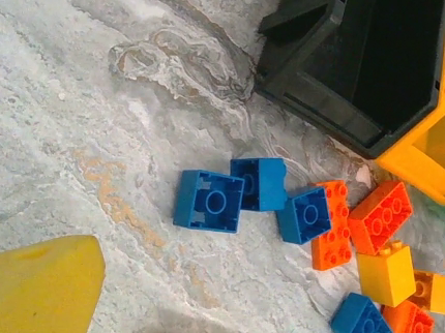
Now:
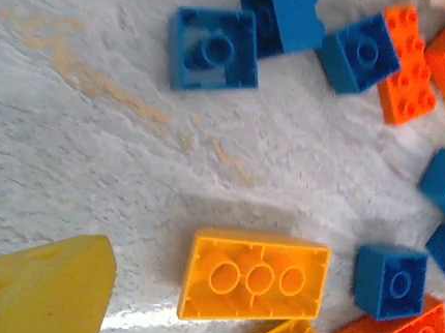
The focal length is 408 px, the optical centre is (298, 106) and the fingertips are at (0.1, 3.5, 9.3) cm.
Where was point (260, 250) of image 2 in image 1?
out of view
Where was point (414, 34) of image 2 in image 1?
[342, 202]
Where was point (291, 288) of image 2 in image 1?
out of view
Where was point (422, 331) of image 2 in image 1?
out of view
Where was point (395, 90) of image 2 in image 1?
[324, 243]
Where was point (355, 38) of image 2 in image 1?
[304, 203]
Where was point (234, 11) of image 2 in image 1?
[232, 177]
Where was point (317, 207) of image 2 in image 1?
[253, 331]
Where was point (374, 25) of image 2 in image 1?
[318, 194]
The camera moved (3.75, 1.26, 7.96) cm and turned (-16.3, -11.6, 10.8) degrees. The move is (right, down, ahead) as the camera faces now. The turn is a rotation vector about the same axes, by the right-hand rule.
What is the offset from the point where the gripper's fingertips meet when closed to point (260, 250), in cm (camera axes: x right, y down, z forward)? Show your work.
In image 1: out of view, so can't triangulate
Depth ≈ 17.4 cm
Right of the camera = (x - centre x) × depth / focal length = (260 - 298) × 17.4 / 408 = -1.6 cm
Down from the camera = (y - centre y) × depth / focal length = (250 - 106) × 17.4 / 408 = 6.1 cm
From the fingertips = (right, down, depth) - fingertips = (-1.6, 6.1, 17.4) - (0.1, 3.5, 9.3) = (-1.7, 2.6, 8.1) cm
Between the fingers? no
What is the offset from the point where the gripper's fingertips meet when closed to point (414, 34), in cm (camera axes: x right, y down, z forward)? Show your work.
In image 1: (342, 202)
Lens distortion: small
Without the rotation = (342, 202) rotated by (16.3, 11.6, -10.8) degrees = (434, 68)
Shift in y = 68 - 34 = 34 px
Pixels from centre = 68 - 106 = -38 px
Depth = (focal length × move down - pixels from centre × move ahead) / shift = (408 × 1.26 - (-38) × 7.96) / 34 = (514.08 - (-302.48)) / 34 = 816.56 / 34 = 24.0 cm
Right of the camera = (x - centre x) × depth / focal length = (414 - 298) × 24.0 / 408 = 6.8 cm
Down from the camera = (y - centre y) × depth / focal length = (34 - 106) × 24.0 / 408 = -4.2 cm
From the fingertips = (right, down, depth) - fingertips = (6.8, -4.2, 24.0) - (0.1, 3.5, 9.3) = (6.7, -7.7, 14.7) cm
Between the fingers? no
